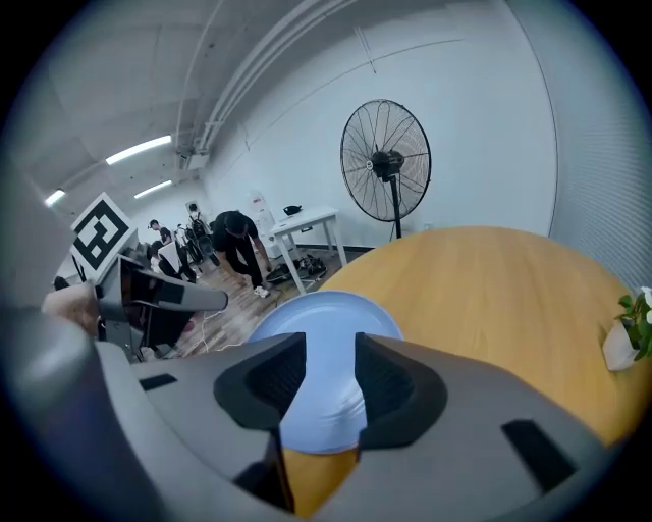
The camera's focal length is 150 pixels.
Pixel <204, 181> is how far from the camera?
That's 4.170 m.
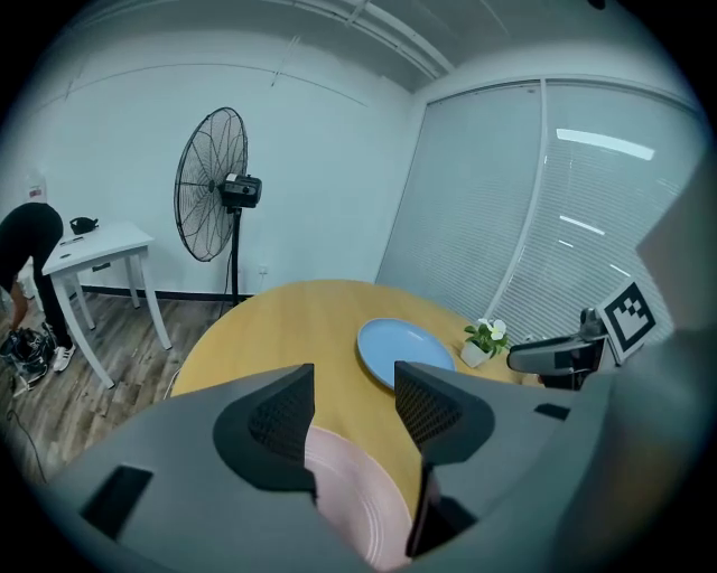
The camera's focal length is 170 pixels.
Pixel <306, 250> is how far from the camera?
That's 1.500 m.
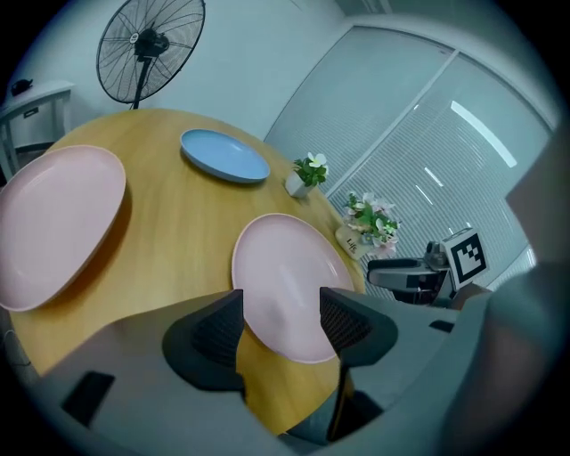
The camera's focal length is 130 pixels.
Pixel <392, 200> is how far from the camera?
That's 0.660 m.
